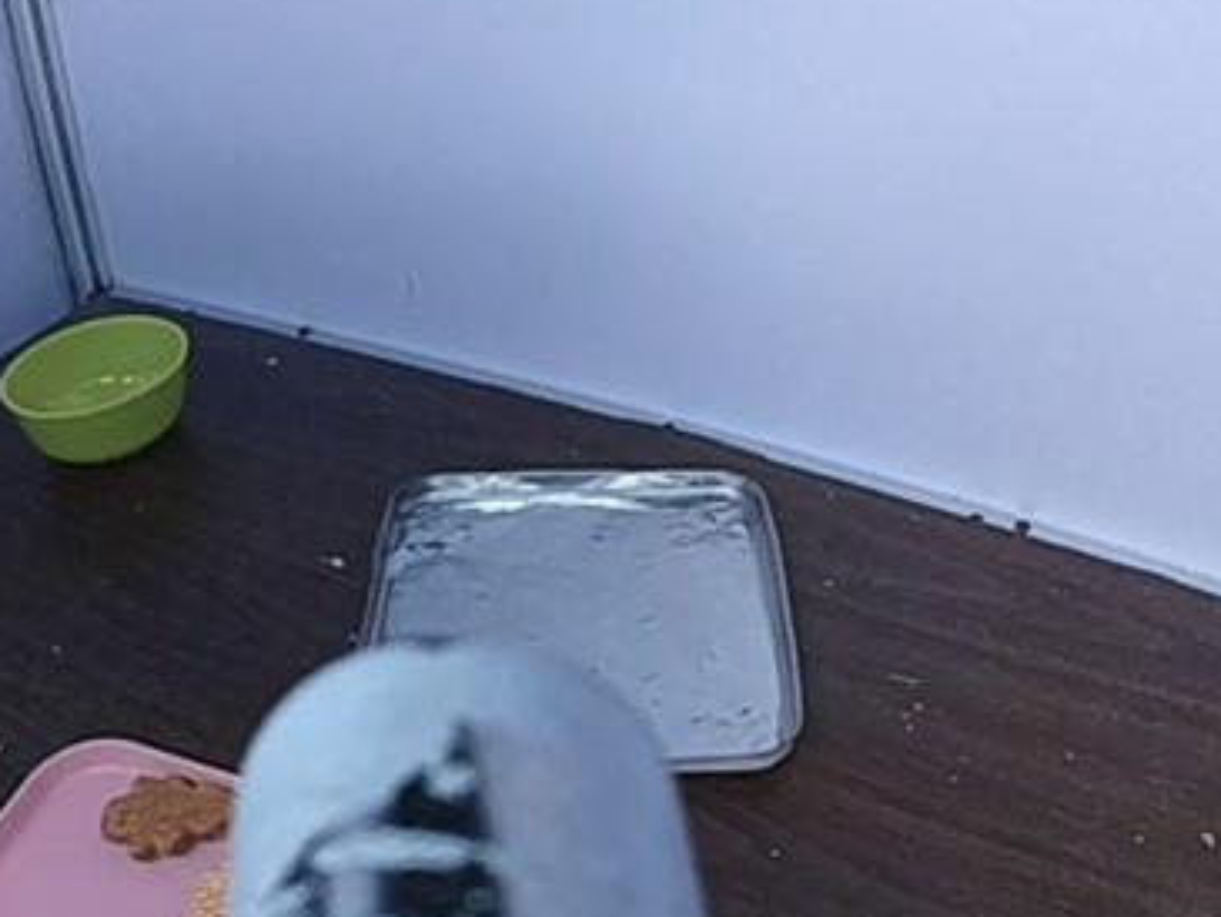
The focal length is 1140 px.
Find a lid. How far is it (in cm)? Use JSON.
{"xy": [583, 607], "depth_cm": 50.9}
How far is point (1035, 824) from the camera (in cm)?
39.8
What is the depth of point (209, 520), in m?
0.580
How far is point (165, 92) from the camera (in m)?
0.707
